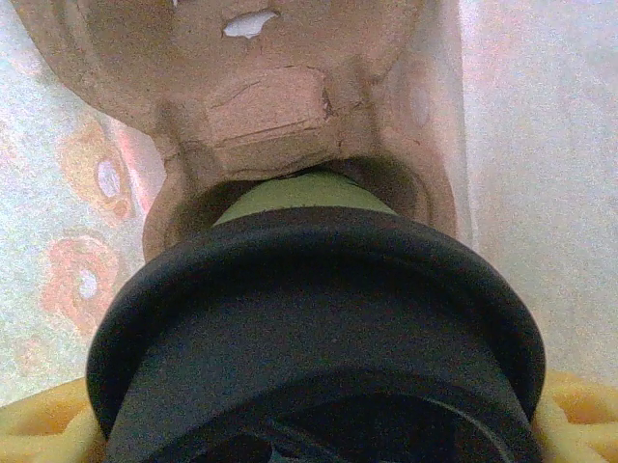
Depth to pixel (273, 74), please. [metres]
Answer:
0.113
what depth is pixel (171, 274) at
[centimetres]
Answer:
6.1
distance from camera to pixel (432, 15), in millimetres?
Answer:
133
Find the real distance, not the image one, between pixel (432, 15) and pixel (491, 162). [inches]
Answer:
2.5
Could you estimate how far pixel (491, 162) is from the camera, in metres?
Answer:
0.157
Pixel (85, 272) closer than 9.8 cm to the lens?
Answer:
No.
